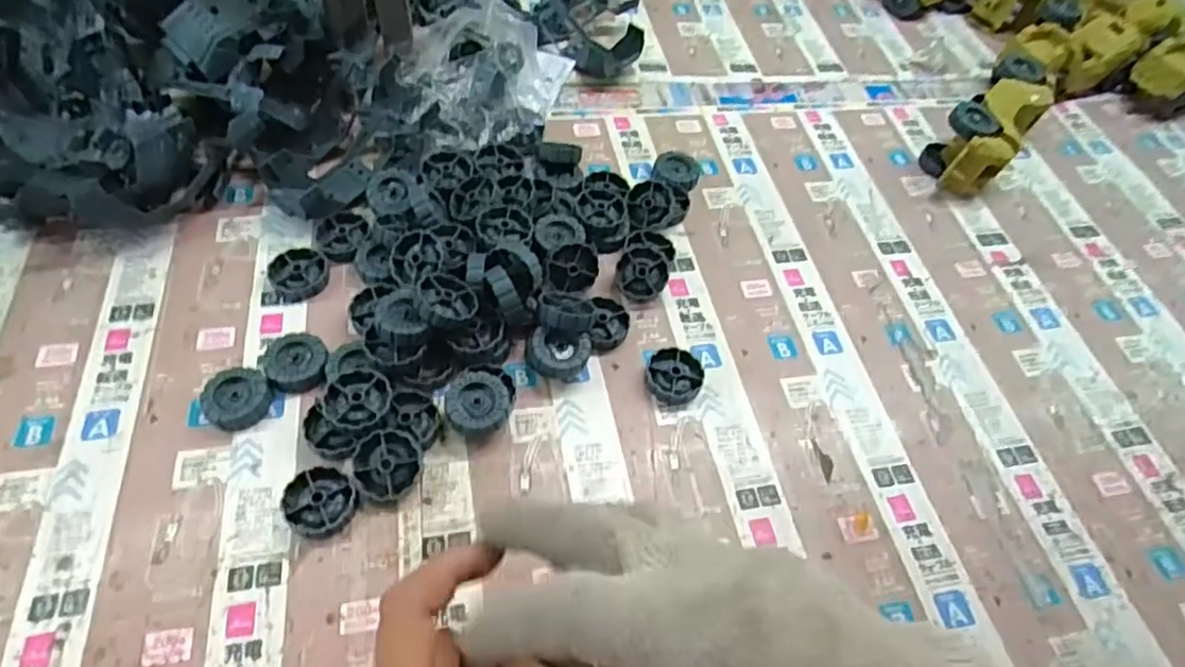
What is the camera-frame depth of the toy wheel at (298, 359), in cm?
43.9
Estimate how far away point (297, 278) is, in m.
0.473
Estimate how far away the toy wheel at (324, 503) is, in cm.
39.1
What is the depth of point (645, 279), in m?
0.501
